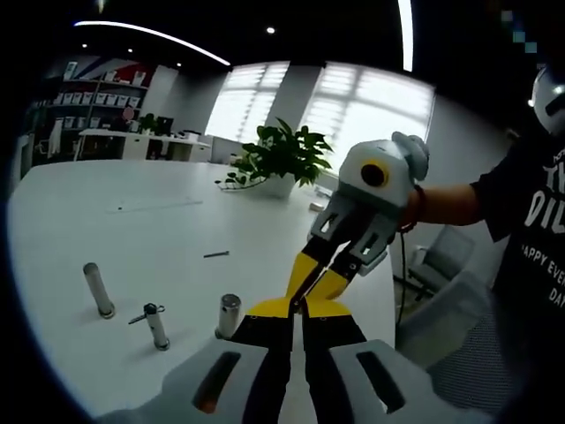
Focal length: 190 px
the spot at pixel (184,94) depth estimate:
4067 millimetres.
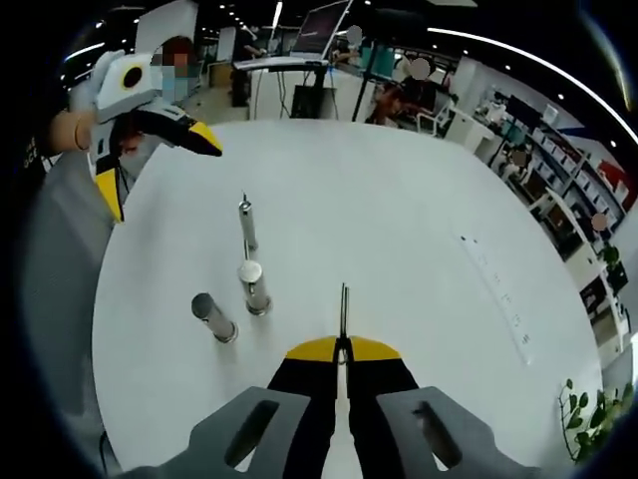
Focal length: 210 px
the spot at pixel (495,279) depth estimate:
284 millimetres.
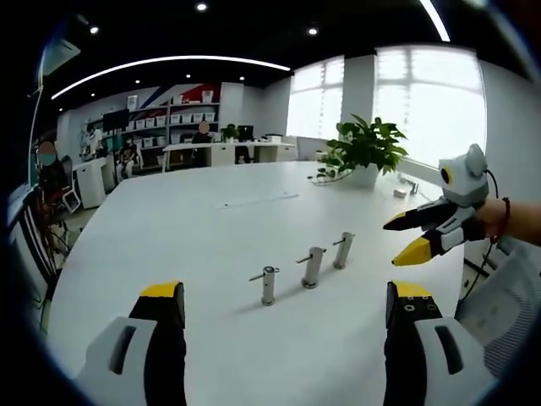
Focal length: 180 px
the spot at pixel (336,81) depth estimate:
2867 millimetres.
